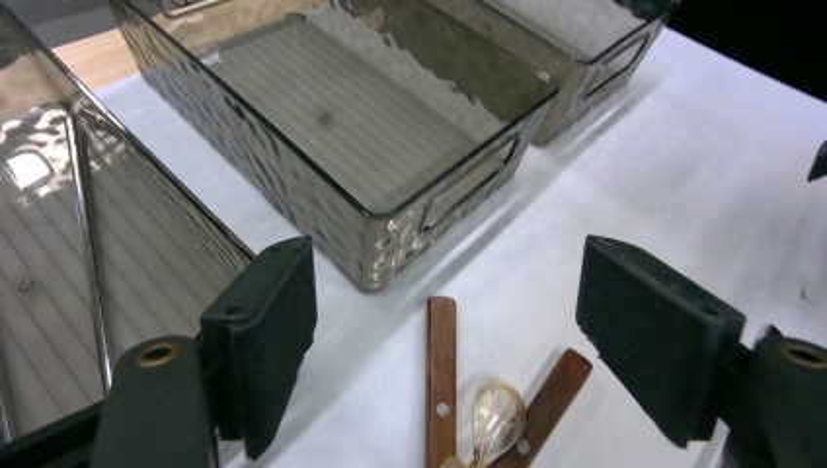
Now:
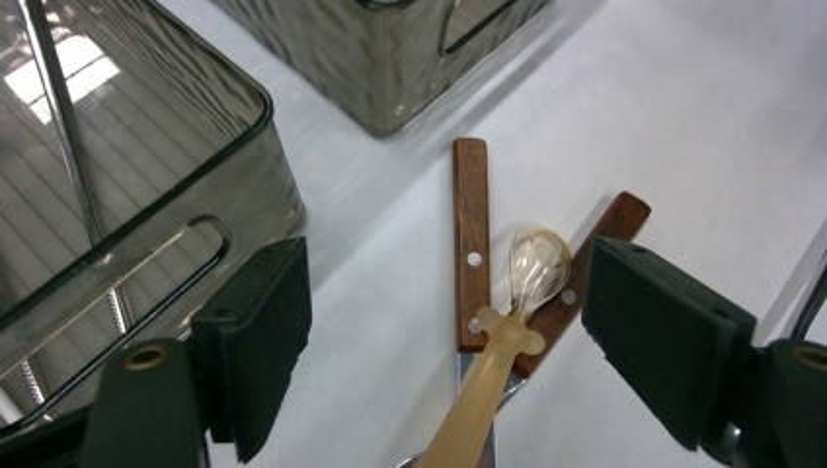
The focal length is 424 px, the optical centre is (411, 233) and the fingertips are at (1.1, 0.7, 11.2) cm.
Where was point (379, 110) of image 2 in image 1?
[368, 274]
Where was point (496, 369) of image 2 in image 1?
out of view
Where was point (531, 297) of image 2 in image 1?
[490, 448]
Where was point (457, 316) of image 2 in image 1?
[426, 463]
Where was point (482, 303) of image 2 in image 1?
[448, 452]
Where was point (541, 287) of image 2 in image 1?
[499, 438]
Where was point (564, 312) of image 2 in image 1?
[519, 461]
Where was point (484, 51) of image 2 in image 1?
[455, 221]
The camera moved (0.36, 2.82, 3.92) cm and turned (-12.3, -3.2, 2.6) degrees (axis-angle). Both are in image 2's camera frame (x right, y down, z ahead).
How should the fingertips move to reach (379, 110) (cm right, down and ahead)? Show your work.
Match in image 1: (368, 274)
Lens distortion: small
Corrected for the turn = (368, 274) rotated by (12.3, 3.2, -2.6) degrees = (392, 184)
Disparity in y = 184 - 110 = 74 px
Pixels from centre = 184 - 233 = -49 px
Depth = (focal length * move down - pixels from centre * move ahead) / disparity = (424 * 2.82 - (-49) * 3.92) / 74 = (1195.68 - (-192.08)) / 74 = 1387.76 / 74 = 18.8 cm
Right of the camera = (x - centre x) * depth / focal length = (379 - 411) * 18.8 / 424 = -1.4 cm
Down from the camera = (y - centre y) * depth / focal length = (110 - 233) * 18.8 / 424 = -5.5 cm
Offset = (right, down, depth) - fingertips = (-1.4, -5.5, 18.8) - (1.1, 0.7, 11.2) = (-2.5, -6.2, 7.6) cm
If I closed now, would that point be between the fingertips? no
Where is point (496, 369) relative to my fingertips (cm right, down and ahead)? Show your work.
Match in image 1: out of view, so can't triangulate
Estimated depth ~ 15.4 cm
Right of the camera = (x - centre x) * depth / focal length = (496 - 411) * 15.4 / 424 = 3.1 cm
Down from the camera = (y - centre y) * depth / focal length = (369 - 233) * 15.4 / 424 = 4.9 cm
Offset = (right, down, depth) - fingertips = (3.1, 4.9, 15.4) - (1.1, 0.7, 11.2) = (2.0, 4.2, 4.2) cm
If I closed now, would that point be between the fingertips? no
